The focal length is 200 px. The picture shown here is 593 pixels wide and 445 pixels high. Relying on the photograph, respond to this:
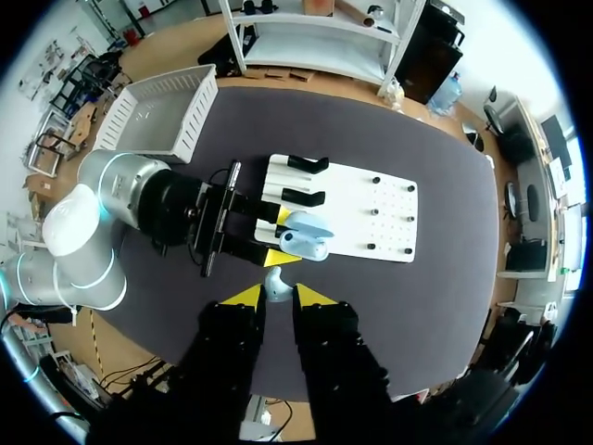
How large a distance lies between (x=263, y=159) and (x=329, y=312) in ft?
1.058

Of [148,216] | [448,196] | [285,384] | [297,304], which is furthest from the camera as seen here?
[448,196]

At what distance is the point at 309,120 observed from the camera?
36.8 centimetres

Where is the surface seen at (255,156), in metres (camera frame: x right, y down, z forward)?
(-0.056, -0.114, 0.358)

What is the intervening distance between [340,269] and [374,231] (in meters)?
0.090

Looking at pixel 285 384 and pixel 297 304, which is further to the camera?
pixel 285 384

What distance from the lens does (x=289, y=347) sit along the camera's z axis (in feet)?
0.973

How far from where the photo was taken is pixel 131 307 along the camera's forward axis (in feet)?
1.024

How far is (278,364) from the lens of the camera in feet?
0.952

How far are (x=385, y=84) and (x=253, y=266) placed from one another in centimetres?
155.1

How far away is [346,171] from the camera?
338 mm

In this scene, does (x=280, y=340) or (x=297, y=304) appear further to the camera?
(x=280, y=340)

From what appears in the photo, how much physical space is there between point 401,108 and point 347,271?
153.3 centimetres

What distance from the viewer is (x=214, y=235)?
19.6cm

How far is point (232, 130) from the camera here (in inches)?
14.61

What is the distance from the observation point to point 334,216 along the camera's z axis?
0.326 meters

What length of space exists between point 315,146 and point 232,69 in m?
1.471

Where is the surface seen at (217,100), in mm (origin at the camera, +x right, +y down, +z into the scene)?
(-162, -276, 390)

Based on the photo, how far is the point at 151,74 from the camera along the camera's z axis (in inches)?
55.65

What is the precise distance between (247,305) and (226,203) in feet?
0.445

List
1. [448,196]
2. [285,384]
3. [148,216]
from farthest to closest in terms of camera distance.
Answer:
1. [448,196]
2. [285,384]
3. [148,216]

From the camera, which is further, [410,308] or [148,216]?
[410,308]

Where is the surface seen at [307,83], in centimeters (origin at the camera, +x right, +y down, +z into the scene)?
(17.1, -102.2, 125.8)
